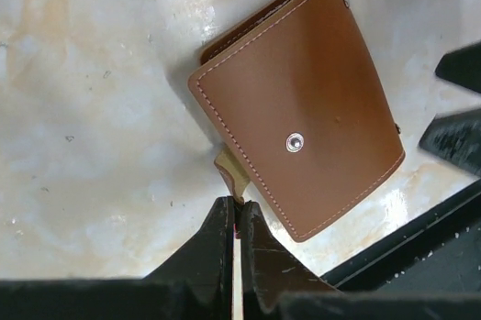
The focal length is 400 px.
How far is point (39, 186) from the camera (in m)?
0.155
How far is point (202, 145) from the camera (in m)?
0.177
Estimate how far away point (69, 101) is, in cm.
14.9
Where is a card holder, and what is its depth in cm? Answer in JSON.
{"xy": [285, 86], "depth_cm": 16.7}
